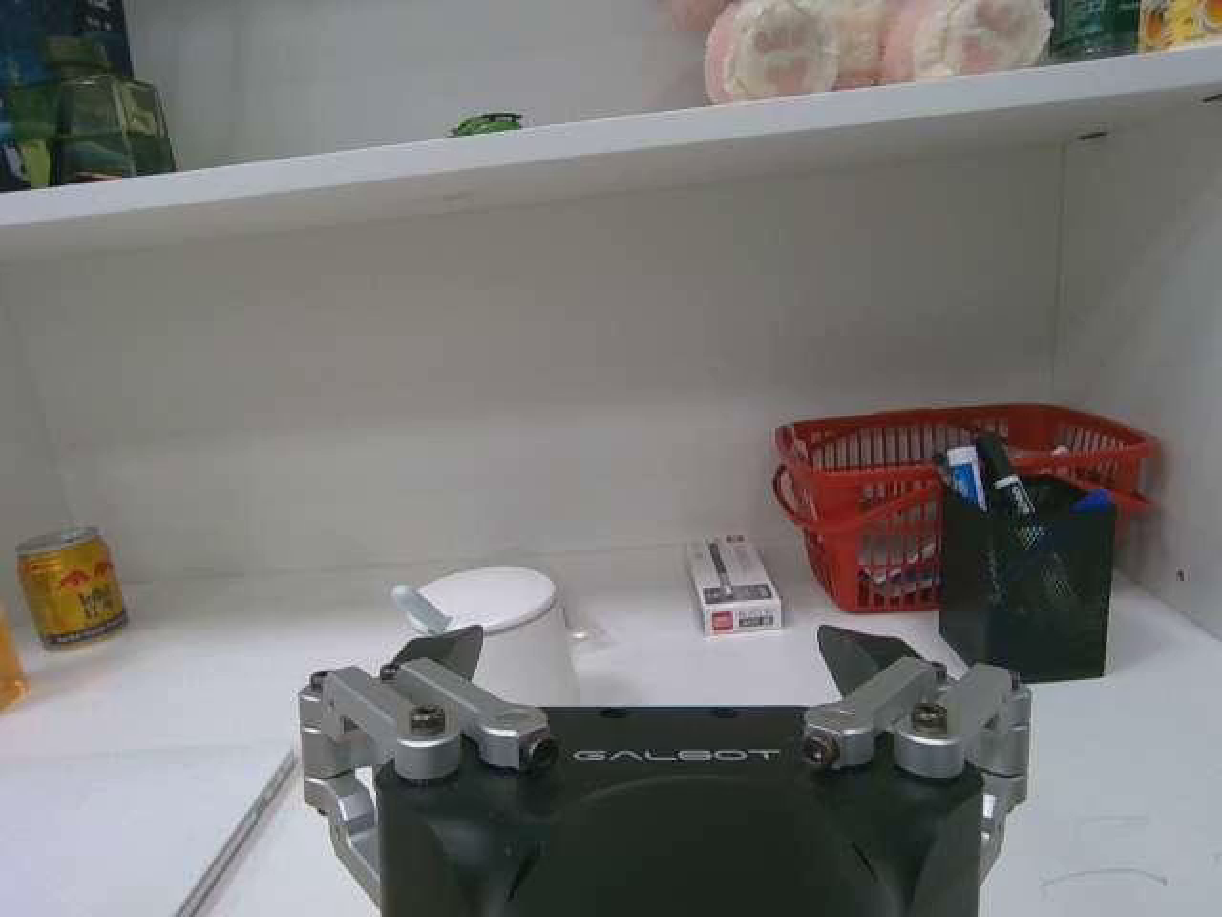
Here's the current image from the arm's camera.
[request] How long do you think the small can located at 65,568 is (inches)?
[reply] Around 3.7 inches
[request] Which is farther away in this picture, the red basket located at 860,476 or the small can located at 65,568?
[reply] The small can
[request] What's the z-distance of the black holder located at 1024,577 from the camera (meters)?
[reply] Around 0.430 meters
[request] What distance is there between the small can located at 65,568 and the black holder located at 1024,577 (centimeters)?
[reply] Around 71.2 centimeters
